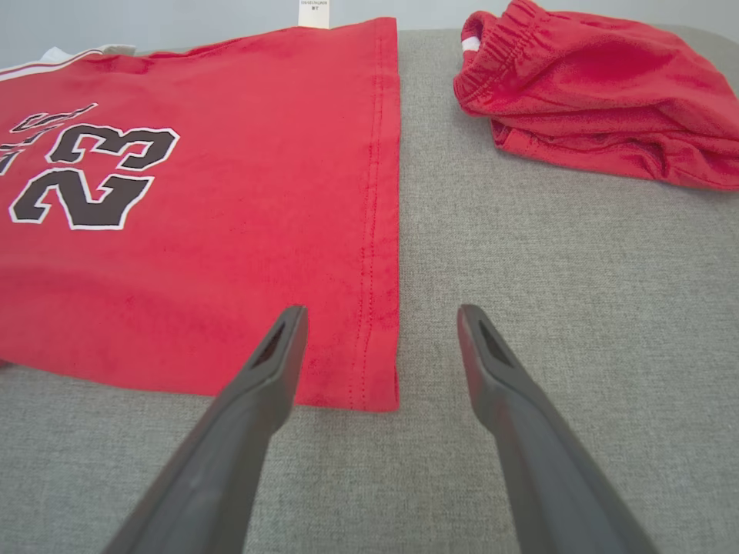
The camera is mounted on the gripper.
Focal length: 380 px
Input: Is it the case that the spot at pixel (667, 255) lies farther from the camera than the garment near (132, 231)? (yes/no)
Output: no
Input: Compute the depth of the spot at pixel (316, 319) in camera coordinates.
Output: 168 millimeters
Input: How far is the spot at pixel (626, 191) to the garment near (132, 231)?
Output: 261 millimeters
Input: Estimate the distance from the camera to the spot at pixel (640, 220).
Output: 182 millimeters
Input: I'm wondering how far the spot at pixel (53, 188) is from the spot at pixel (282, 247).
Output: 150 millimeters
